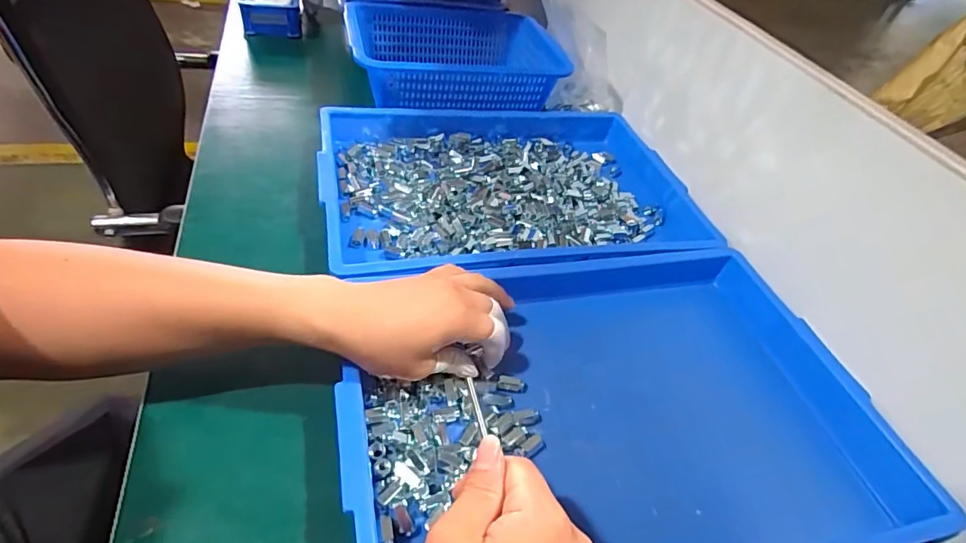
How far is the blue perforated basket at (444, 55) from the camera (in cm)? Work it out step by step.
Edge pixels: (351, 52), (572, 62)
Physical size ≈ 33.2 cm
Size in pixels = √((572 - 351)² + (62 - 52)²) = 221 px
Focal length ≈ 490 px
Distance = focal length × physical size / size in pixels = 490 × 33.2 / 221 = 73.6 cm
